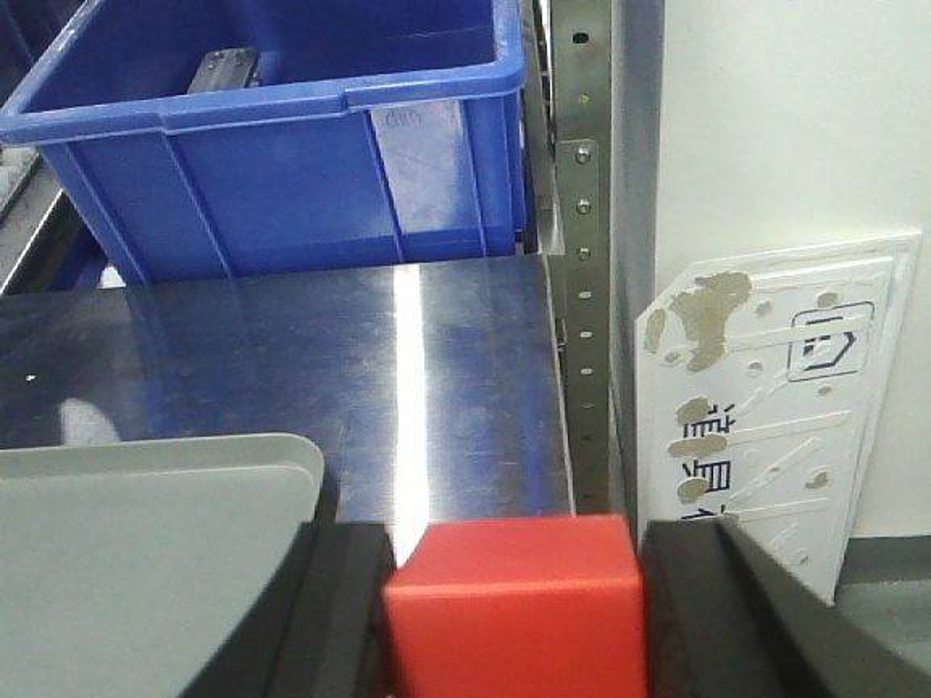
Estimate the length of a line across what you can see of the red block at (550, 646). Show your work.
True span ≈ 3.1 cm
Edge pixels: (393, 653), (644, 643)
Apparent span = √((644 − 393)² + (653 − 643)²) = 251 px
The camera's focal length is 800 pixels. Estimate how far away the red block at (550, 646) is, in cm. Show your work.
Distance = focal length × true span ÷ apparent span = 800 × 3.1 ÷ 251 = 9.9 cm
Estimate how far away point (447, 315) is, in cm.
53.0
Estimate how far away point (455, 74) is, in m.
0.50
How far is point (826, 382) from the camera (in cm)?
93.7
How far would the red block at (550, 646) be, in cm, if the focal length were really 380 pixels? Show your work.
Distance = focal length × true span ÷ apparent span = 380 × 3.1 ÷ 251 = 4.7 cm
